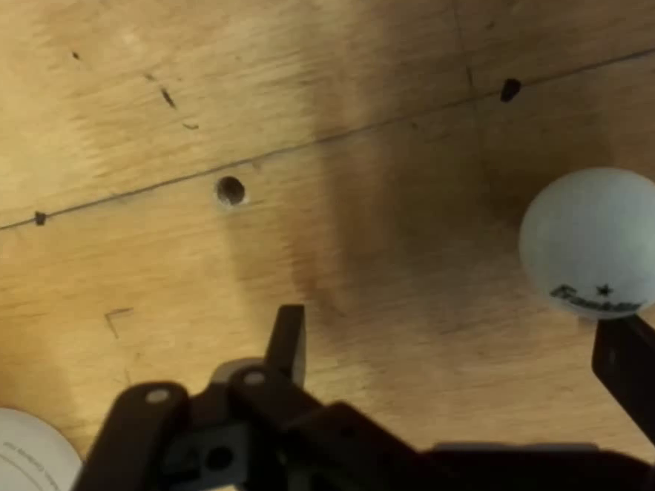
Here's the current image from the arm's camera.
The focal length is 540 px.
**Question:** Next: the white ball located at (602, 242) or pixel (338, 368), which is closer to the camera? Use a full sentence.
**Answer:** Between the white ball located at (602, 242) and pixel (338, 368), the one closer to the camera is the white ball located at (602, 242).

